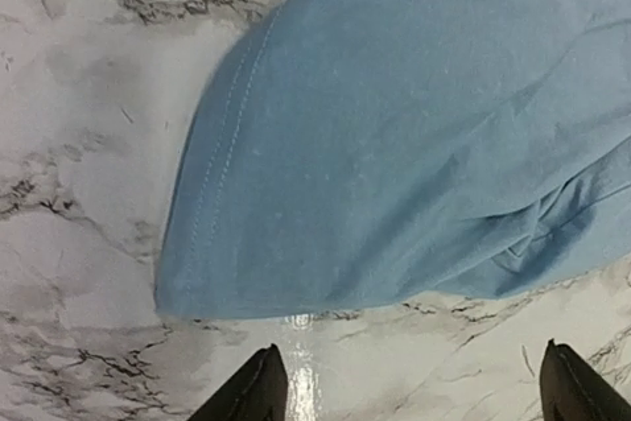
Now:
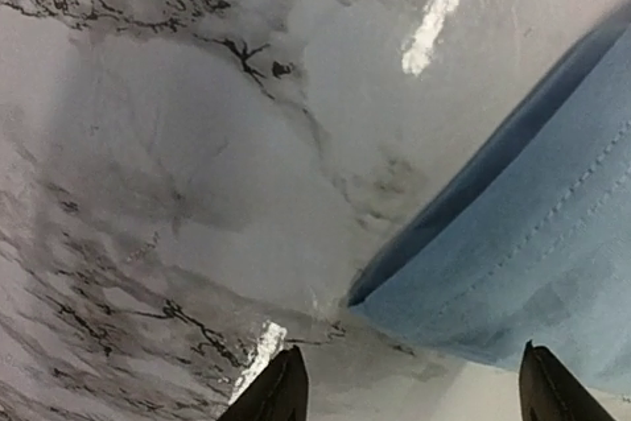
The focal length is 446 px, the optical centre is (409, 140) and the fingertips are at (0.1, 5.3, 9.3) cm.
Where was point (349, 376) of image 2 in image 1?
[193, 358]
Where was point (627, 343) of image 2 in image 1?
[341, 272]
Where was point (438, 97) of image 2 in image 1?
[140, 182]
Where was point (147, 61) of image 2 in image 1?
[13, 228]
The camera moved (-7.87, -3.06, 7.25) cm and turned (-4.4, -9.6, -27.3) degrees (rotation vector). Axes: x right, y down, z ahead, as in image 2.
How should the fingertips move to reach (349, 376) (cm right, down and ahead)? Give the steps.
Same point in image 1: (193, 358)
Lens distortion: large, but it mostly cancels out here
With the camera's turn undone = (193, 358) rotated by (4.4, 9.6, 27.3) degrees = (222, 210)
Disparity in y = 210 - 376 = -166 px
Pixels from centre = 210 - 140 = 70 px
Depth = (focal length · move down - pixels from centre · move ahead) / disparity = (446 · (-3.06) - 70 · 7.25) / (-166) = (-1364.76 - 507.5) / (-166) = -1872.26 / (-166) = 11.3 cm
Right of the camera ≈ -1.7 cm
Down from the camera ≈ 6.6 cm
From the fingertips = (right, down, depth) - fingertips = (-1.7, 6.6, 11.3) - (0.1, 5.3, 9.3) = (-1.8, 1.3, 2.0) cm
If I closed now, would that point be between the fingertips? no
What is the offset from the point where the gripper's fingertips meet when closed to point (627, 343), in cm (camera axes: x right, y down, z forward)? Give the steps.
Same point in image 1: (341, 272)
Lens distortion: too large to triangulate
Depth by eye ≈ 11.2 cm
Right of the camera ≈ 6.5 cm
Down from the camera ≈ 6.0 cm
From the fingertips = (right, down, depth) - fingertips = (6.5, 6.0, 11.2) - (0.1, 5.3, 9.3) = (6.4, 0.7, 1.9) cm
If I closed now, would that point be between the fingertips? no
